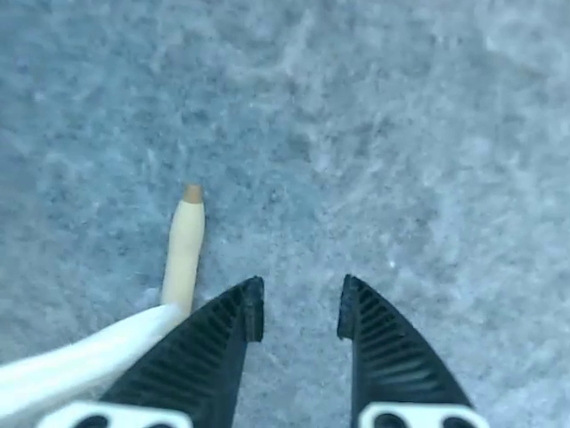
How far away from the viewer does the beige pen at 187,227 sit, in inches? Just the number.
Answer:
5.2
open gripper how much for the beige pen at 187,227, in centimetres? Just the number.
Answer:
1.0
